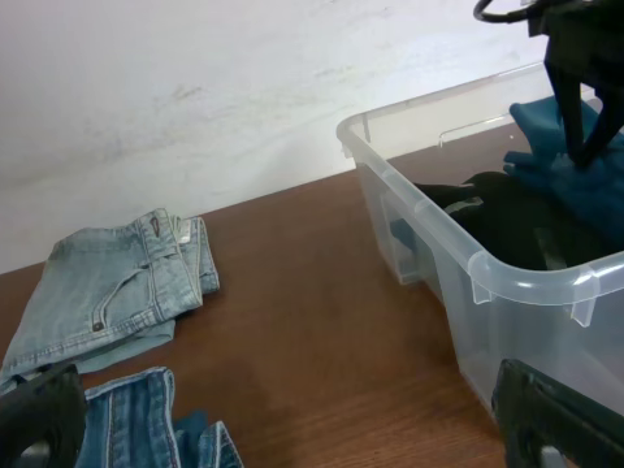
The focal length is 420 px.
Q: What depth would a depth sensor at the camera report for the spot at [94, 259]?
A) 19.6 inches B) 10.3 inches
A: A) 19.6 inches
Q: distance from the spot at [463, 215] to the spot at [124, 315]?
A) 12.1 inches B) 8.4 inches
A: A) 12.1 inches
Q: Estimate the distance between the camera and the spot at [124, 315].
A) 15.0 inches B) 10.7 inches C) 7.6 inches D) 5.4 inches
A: A) 15.0 inches
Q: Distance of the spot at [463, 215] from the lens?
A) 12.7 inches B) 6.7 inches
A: A) 12.7 inches
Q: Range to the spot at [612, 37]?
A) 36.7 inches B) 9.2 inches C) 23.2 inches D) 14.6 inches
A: B) 9.2 inches
